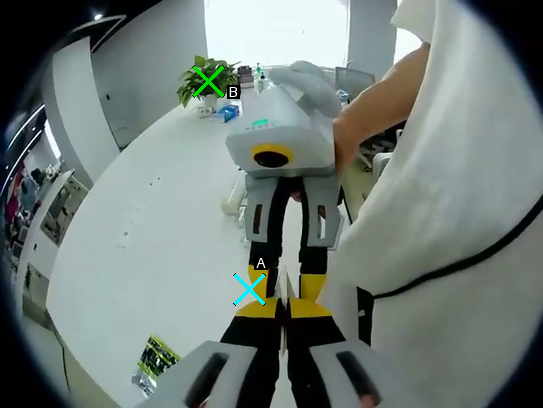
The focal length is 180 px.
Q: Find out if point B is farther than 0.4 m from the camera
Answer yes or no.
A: Yes.
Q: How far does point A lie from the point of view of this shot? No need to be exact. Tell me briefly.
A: Relative to the camera, point A sits at a depth of 0.30 m.
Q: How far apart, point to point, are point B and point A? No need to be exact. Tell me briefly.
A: Taking depth into account, point B and point A are 0.96 m apart.
